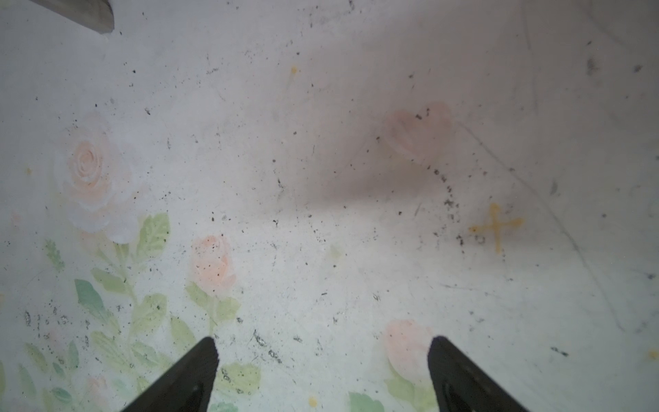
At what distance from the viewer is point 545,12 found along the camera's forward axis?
0.113m

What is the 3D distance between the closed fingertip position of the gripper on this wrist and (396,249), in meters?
0.076

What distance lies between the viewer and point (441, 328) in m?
0.147

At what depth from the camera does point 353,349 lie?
0.543 feet

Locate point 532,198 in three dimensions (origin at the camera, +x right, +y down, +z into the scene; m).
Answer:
(0.113, -0.009, 0.125)

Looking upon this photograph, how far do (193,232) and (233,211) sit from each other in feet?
0.142

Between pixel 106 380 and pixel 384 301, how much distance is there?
314mm

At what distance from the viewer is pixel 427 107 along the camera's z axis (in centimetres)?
13.2

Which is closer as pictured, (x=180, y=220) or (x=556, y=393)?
(x=556, y=393)

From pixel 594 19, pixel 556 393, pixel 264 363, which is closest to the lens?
pixel 594 19

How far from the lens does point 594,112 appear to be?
0.371ft

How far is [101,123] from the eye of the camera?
0.659ft

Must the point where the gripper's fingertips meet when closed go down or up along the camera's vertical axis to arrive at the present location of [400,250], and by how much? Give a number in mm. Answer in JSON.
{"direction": "up", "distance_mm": 30}

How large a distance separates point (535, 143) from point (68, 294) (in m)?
0.421

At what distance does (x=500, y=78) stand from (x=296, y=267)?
16.0 centimetres

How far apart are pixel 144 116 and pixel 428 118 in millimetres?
214

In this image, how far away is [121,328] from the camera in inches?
9.08

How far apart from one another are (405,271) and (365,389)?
8.9cm

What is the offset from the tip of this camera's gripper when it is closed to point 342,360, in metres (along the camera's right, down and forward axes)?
(0.013, 0.048, 0.074)

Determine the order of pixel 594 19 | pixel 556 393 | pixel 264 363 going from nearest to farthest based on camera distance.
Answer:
pixel 594 19 < pixel 556 393 < pixel 264 363

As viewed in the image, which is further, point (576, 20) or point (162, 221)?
point (162, 221)

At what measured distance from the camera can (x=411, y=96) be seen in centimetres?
13.4

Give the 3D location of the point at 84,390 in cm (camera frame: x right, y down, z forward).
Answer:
(-27.5, 18.7, 26.4)

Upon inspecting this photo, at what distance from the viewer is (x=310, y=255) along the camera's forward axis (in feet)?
0.541

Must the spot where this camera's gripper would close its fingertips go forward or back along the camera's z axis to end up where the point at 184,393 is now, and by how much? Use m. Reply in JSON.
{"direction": "back", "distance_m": 0.023}

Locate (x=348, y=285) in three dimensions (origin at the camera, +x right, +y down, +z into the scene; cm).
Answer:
(1.7, 4.5, 16.0)

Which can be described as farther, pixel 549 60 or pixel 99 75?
pixel 99 75
